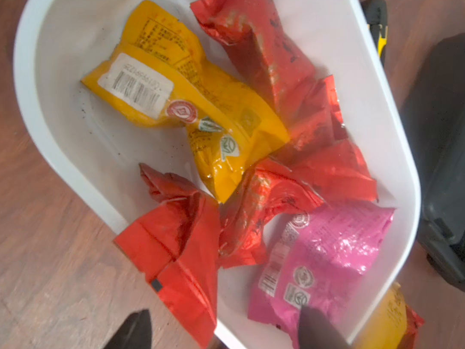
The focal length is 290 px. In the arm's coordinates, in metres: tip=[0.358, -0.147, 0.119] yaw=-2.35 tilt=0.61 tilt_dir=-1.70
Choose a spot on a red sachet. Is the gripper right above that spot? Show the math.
Red sachet: at (179, 252)
Going straight down, the gripper lands at: (204, 288)
Gap right in the image: about -0.008 m
Gap up in the image: about 0.013 m
Image right, in the arm's axes = (cos(yaw), sin(yaw)) = (cos(-2.35), sin(-2.35)) = (-0.703, -0.711)
Image up, in the arm's axes = (-sin(yaw), cos(yaw)) = (0.711, -0.703)
Move = gap right * image right + gap up * image up = -0.008 * (-0.703, -0.711) + 0.013 * (0.711, -0.703) = (0.015, -0.003) m
Target = tip + move = (0.358, -0.147) + (0.015, -0.003) = (0.373, -0.150) m
Distance to move = sqrt(0.015^2 + (-0.003)^2) = 0.015 m
Lined up (within 0.02 m)? 0.015 < 0.02, so yes
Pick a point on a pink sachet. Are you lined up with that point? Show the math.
Pink sachet: at (316, 262)
Going straight down, the gripper lands at: (204, 288)
Gap right in the image: about 0.109 m
Gap up in the image: about -0.035 m, ignoring height (the point only appears above the landing spot because of the viewpoint)
Image right, in the arm's axes = (cos(yaw), sin(yaw)) = (cos(-2.35), sin(-2.35)) = (-0.703, -0.711)
Image up, in the arm's axes = (-sin(yaw), cos(yaw)) = (0.711, -0.703)
Move = gap right * image right + gap up * image up = 0.109 * (-0.703, -0.711) + (-0.035) * (0.711, -0.703) = (-0.102, -0.053) m
Target = tip + move = (0.358, -0.147) + (-0.102, -0.053) = (0.256, -0.200) m
Distance to move = sqrt((-0.102)^2 + (-0.053)^2) = 0.115 m
Lined up (within 0.02 m)? 0.115 >= 0.02, so no
